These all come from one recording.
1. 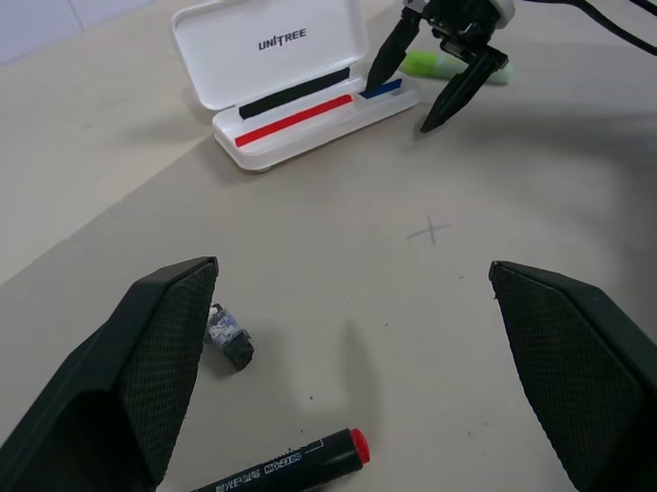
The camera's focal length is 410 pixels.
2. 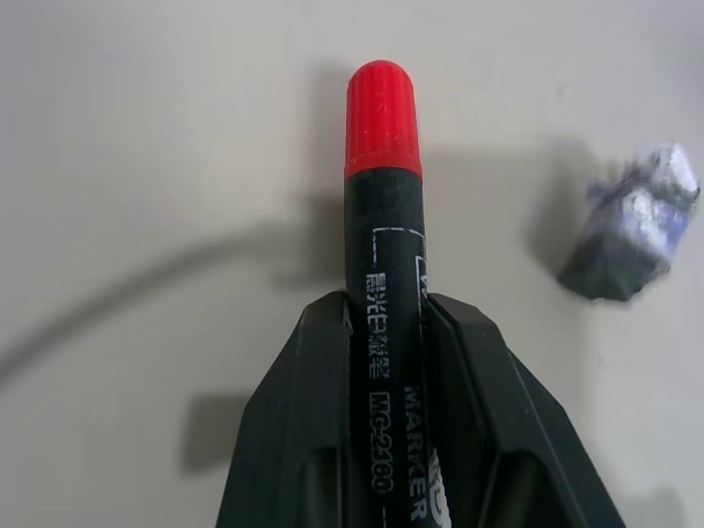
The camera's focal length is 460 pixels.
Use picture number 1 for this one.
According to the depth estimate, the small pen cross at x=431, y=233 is 28 centimeters from the camera.
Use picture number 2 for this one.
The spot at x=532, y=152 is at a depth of 13 centimeters.
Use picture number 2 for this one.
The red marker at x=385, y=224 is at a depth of 9 centimeters.
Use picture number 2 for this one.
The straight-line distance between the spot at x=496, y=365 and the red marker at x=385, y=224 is 4 centimeters.
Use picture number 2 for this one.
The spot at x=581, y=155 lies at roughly 13 centimeters from the camera.
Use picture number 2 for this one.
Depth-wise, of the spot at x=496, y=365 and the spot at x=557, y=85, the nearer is the spot at x=496, y=365.
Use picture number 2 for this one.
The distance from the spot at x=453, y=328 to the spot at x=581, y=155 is 8 centimeters.
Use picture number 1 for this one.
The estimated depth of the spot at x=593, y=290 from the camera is 7 centimeters.
